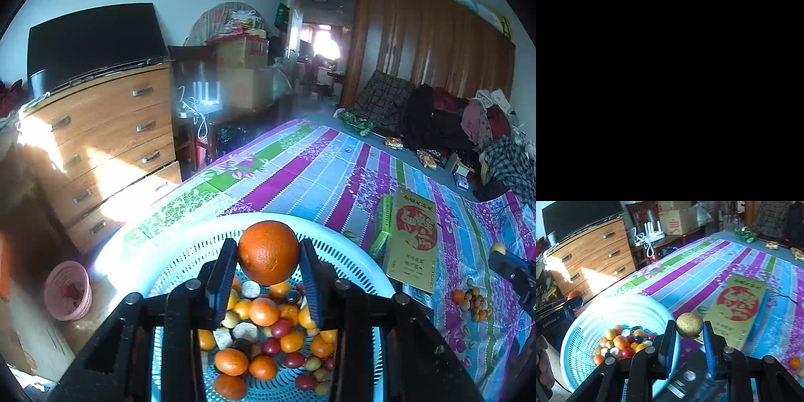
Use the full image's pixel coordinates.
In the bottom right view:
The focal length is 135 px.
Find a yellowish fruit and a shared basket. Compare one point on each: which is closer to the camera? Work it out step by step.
Yellowish fruit: pixel (689, 325), depth: about 11.0 cm
Shared basket: pixel (587, 318), depth: about 33.5 cm
Depths: 11.0 < 33.5
Closer to the camera: yellowish fruit
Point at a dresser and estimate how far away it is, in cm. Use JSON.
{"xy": [593, 250], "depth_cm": 88.1}
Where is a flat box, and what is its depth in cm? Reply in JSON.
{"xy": [736, 307], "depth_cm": 33.6}
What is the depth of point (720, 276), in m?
0.64
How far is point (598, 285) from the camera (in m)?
1.02
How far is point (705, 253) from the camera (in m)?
0.85
